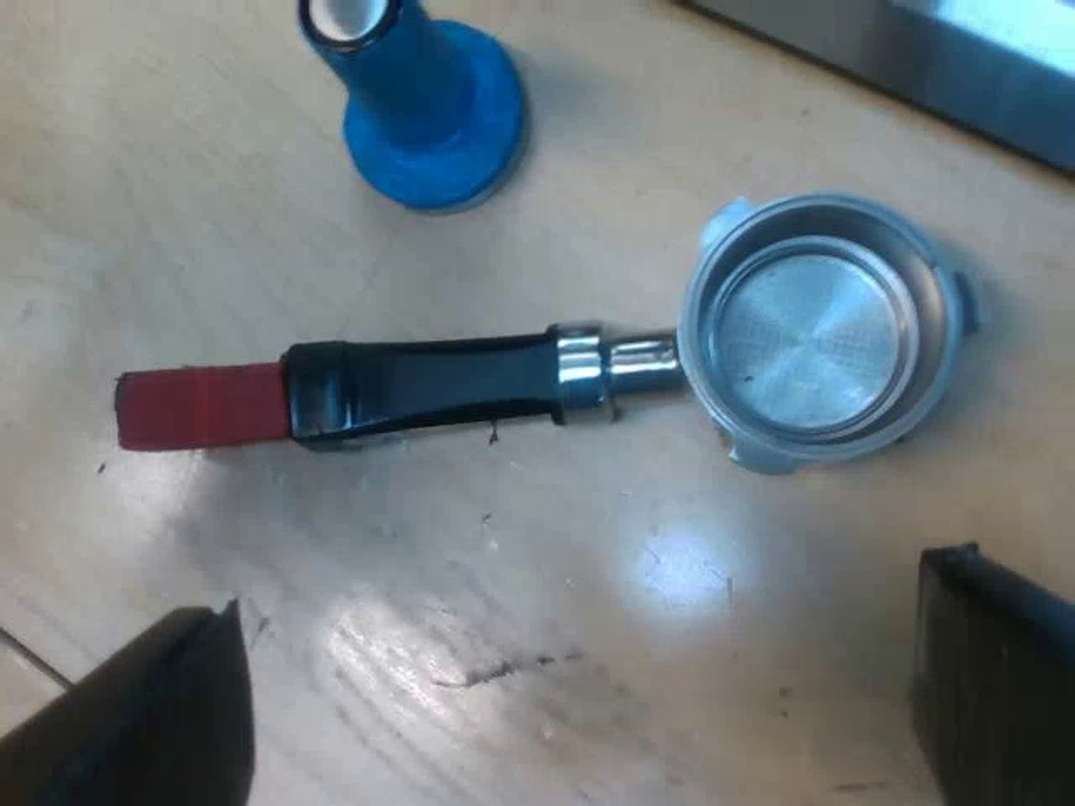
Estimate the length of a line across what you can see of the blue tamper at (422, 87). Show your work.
Actual span ≈ 4.7 cm
Edges: (345, 117), (508, 55)
Apparent span = √((508 - 345)² + (117 - 55)²) = 174 px
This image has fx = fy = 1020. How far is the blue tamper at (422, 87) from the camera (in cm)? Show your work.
Depth = focal length × actual span / apparent span = 1020 × 4.7 / 174 = 27.6 cm
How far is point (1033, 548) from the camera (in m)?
0.246
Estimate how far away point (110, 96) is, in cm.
31.2
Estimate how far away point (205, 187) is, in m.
0.302
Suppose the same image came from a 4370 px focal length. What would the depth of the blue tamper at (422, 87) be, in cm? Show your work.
Depth = focal length × actual span / apparent span = 4370 × 4.7 / 174 = 118.0 cm
